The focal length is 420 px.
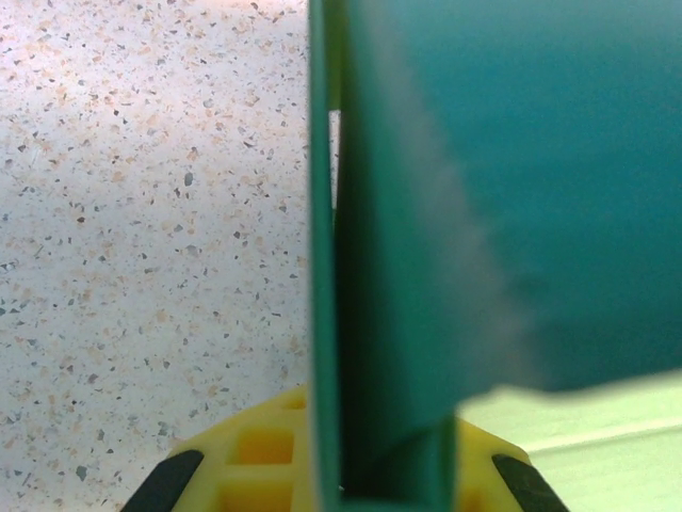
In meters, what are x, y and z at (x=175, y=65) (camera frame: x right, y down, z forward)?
(-0.069, -0.079, 0.171)

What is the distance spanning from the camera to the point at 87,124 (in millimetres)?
162

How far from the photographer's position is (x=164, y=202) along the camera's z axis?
0.156 meters

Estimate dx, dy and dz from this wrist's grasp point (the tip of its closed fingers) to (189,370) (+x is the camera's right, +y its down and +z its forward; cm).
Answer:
(-5.3, 0.5, 4.9)

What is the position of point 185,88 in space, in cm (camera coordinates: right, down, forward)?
(-6.4, -6.9, 16.9)

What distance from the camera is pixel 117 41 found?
0.172m

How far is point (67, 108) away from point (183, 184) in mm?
57

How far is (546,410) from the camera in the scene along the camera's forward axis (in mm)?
138

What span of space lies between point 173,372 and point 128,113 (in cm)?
10.3

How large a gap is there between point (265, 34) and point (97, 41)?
70 millimetres

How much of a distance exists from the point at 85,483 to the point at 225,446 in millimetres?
102

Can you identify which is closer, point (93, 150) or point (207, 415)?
point (207, 415)

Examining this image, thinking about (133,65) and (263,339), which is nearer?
(263,339)

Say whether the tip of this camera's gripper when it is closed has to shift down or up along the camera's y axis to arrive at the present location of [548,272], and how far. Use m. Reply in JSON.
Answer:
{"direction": "up", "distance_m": 0.028}

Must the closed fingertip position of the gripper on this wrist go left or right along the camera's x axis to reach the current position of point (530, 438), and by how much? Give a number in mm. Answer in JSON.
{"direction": "right", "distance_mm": 62}

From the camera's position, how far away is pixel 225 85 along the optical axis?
0.560 ft

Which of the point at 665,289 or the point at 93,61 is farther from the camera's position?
the point at 93,61

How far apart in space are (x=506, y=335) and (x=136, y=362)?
12.4cm

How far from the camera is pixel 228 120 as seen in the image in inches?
6.57

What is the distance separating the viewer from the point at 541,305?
0.139 meters

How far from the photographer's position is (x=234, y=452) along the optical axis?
0.203ft

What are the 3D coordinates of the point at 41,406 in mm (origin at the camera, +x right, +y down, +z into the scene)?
(-99, 50, 135)

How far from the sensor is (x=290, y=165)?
0.164 m

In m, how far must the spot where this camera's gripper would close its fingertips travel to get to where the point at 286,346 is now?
0.057

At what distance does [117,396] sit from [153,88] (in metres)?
0.119
